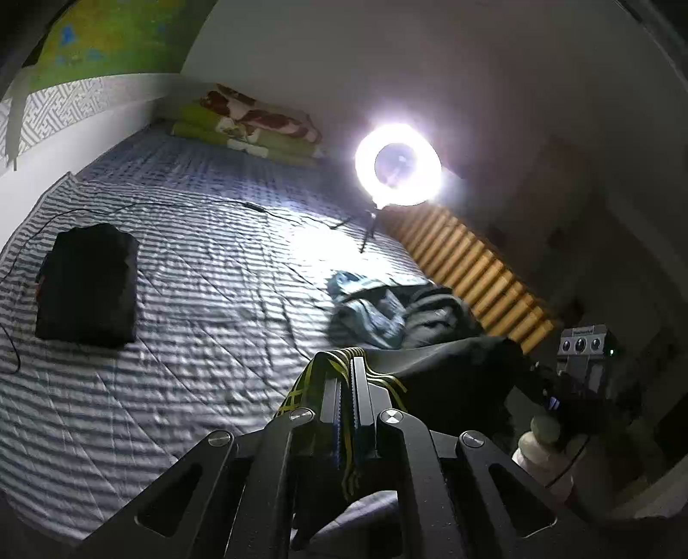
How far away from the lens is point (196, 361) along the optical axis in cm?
37.2

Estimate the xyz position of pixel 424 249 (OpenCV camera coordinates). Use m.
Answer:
(0.329, -0.186, 1.062)

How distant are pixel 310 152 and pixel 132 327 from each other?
131.7cm

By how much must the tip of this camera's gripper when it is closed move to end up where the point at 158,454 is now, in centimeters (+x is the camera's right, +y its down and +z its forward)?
(-24.8, 17.8, 10.9)

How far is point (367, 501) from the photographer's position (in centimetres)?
31.7

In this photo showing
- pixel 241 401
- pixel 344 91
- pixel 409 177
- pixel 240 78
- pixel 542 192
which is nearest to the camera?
pixel 241 401

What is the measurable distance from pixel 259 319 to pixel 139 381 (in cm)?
26.2

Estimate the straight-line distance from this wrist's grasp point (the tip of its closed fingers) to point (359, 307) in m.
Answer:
0.460

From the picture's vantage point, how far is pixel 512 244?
8.425 feet

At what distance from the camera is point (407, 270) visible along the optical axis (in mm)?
978

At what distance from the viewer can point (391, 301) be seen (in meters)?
0.649

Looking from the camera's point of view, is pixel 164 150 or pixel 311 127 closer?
pixel 164 150

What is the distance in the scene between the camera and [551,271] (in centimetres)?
289.4

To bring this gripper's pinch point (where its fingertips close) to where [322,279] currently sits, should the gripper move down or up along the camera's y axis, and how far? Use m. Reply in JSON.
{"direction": "up", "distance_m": 0.072}

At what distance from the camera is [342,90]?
1361 mm

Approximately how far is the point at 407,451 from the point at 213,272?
0.559 meters

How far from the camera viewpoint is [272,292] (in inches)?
22.45

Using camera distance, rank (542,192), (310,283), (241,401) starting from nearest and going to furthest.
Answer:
(241,401)
(310,283)
(542,192)

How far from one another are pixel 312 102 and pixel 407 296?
1483 millimetres

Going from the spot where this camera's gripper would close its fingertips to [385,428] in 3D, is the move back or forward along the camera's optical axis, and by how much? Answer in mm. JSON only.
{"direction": "back", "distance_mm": 53}

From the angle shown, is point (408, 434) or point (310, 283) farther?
point (310, 283)

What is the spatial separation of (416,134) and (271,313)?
68.7cm

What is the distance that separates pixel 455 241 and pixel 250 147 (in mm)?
1099

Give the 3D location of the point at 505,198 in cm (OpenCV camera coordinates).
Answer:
(153.0, -91.6, 209.8)

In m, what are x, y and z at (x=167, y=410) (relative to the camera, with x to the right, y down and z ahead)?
(-0.255, 0.167, 0.291)

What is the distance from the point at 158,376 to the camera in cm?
31.8
